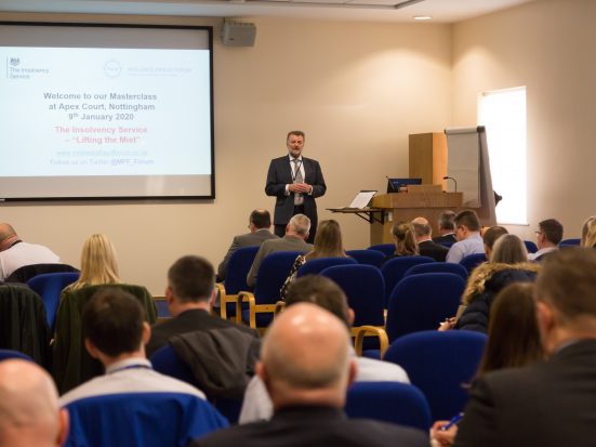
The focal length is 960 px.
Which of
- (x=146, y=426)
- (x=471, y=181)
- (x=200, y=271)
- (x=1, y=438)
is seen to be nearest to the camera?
(x=1, y=438)

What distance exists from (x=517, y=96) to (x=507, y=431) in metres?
10.1

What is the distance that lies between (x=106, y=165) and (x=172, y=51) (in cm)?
159

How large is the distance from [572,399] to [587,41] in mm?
8700

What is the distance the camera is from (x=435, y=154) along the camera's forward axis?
12.2 meters

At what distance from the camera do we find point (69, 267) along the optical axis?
21.3ft

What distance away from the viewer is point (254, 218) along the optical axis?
869cm

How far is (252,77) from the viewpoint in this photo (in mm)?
12040

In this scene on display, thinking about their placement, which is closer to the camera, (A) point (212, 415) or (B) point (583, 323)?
(B) point (583, 323)

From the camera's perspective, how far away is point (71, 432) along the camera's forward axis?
8.46 ft

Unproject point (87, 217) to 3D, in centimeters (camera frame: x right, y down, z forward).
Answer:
(-256, -8, 1164)

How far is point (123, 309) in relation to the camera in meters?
2.90

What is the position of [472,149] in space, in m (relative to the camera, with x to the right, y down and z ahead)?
(2.05, -0.87, 11.39)

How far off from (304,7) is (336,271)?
6059 millimetres

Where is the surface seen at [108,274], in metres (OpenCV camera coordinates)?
(-1.02, 0.27, 5.15)

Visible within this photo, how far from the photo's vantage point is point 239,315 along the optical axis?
24.2 feet

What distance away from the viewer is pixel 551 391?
2045mm

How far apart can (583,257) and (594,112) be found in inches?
329

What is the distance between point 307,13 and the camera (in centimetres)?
1174

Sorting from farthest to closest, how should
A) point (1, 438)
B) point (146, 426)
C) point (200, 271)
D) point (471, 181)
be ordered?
point (471, 181) > point (200, 271) > point (146, 426) > point (1, 438)

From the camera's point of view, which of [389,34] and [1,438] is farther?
[389,34]

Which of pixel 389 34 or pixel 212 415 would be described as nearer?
pixel 212 415

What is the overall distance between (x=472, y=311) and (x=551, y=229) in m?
2.75
